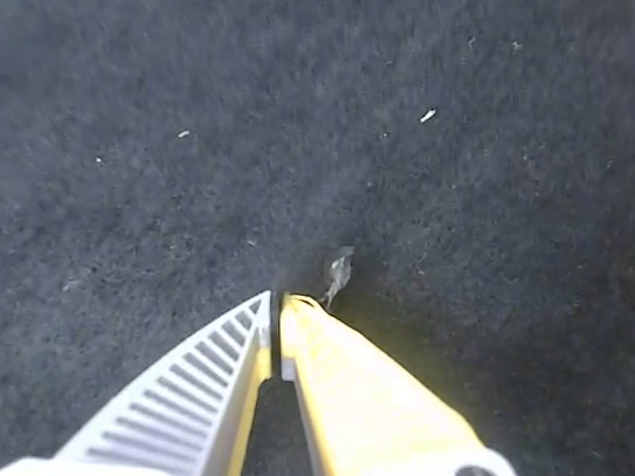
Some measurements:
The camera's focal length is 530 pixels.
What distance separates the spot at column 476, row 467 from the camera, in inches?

Roughly 3.0 inches.

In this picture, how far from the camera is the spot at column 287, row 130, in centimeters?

14.6 centimeters, roughly.

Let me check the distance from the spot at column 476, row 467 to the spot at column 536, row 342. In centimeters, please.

About 7.8 centimeters apart.

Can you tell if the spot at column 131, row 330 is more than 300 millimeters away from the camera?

no

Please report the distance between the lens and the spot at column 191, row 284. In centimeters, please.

Estimated at 14.3 centimeters.

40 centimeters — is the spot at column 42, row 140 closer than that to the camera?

yes

